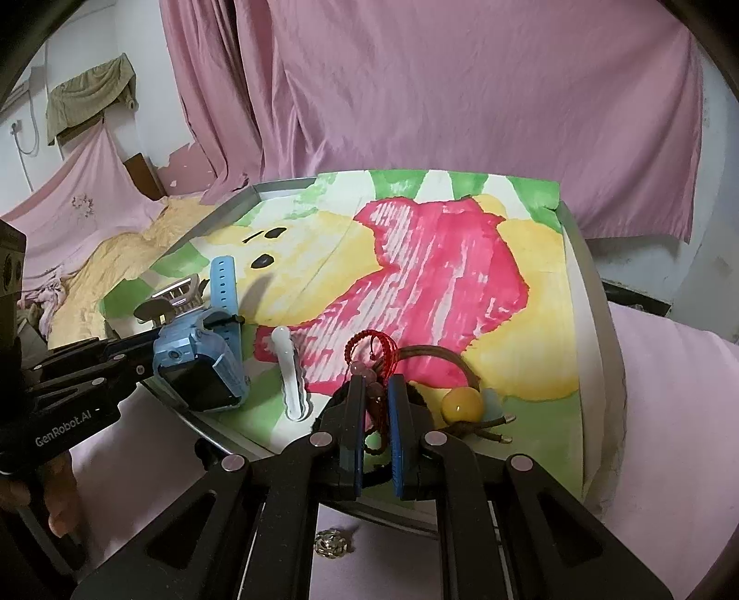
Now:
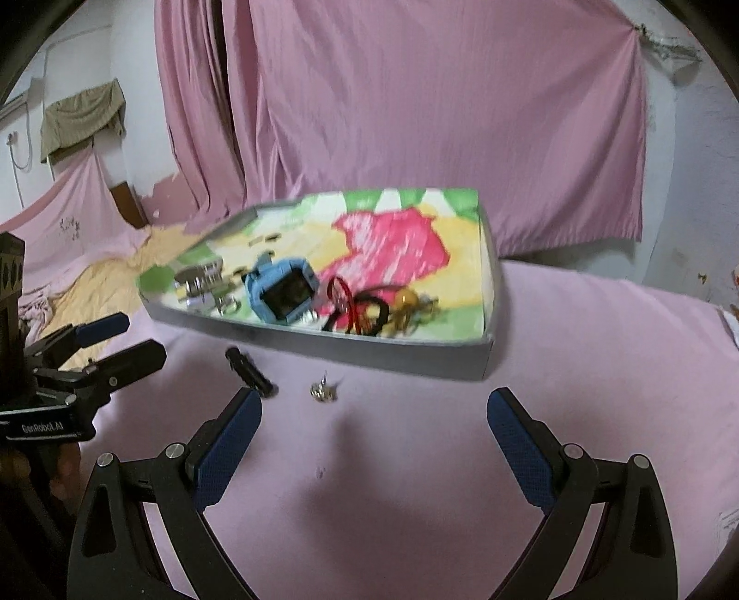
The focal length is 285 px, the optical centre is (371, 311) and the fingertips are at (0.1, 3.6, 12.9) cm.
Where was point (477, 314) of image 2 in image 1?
[571, 422]
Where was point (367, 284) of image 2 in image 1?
[406, 336]
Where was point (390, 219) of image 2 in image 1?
[438, 215]
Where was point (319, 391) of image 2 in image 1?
[327, 545]
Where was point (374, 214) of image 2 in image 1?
[415, 204]
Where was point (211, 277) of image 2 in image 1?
[181, 305]
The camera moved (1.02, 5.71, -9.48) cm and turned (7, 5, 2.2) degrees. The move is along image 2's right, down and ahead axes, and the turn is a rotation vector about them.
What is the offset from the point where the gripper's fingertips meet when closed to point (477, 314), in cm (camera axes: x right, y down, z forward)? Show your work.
Match in image 1: (571, 422)
Lens distortion: too large to triangulate
Depth by eye ≈ 19.7 cm
Right of the camera ≈ 7.7 cm
Down from the camera ≈ 0.2 cm
From the fingertips = (right, down, depth) − fingertips = (7.7, 0.2, 19.7) − (0.1, 3.6, 12.9) = (7.6, -3.4, 6.8) cm
Would the fingertips close on that exact spot? no
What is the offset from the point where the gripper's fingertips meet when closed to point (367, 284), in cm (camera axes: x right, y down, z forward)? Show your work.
Match in image 1: (406, 336)
Lens distortion: small
Without the rotation = (406, 336) rotated by (-7, -5, -2.2) degrees = (383, 370)
Disparity in y = 370 − 284 = 86 px
Pixels from centre = 370 − 311 = 59 px
Depth = (focal length × move down − pixels from centre × move ahead) ÷ disparity = (285 × 5.71 − 59 × (-9.48)) ÷ 86 = (1627.35 − (-559.32)) ÷ 86 = 2186.67 ÷ 86 = 25.4 cm
Right of the camera = (x − centre x) × depth ÷ focal length = (367 − 371) × 25.4 ÷ 285 = -0.4 cm
Down from the camera = (y − centre y) × depth ÷ focal length = (284 − 311) × 25.4 ÷ 285 = -2.4 cm
From the fingertips = (right, down, depth) − fingertips = (-0.4, -2.4, 25.4) − (0.1, 3.6, 12.9) = (-0.5, -6.0, 12.5) cm
Would the fingertips close on that exact spot? no
